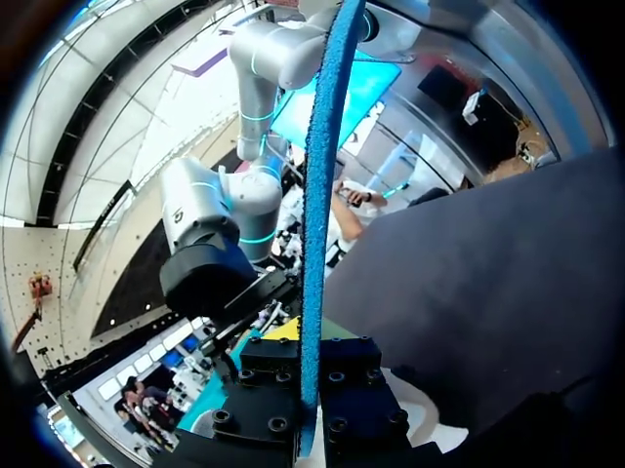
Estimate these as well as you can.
Is the spot at pixel (153, 134) nearer the camera than the spot at pixel (275, 186) is? no
Guess how far the spot at pixel (164, 341) is from the lens. Use cm. 450.0
What's the depth of the spot at pixel (348, 310) in this frame (cm)? 48.3
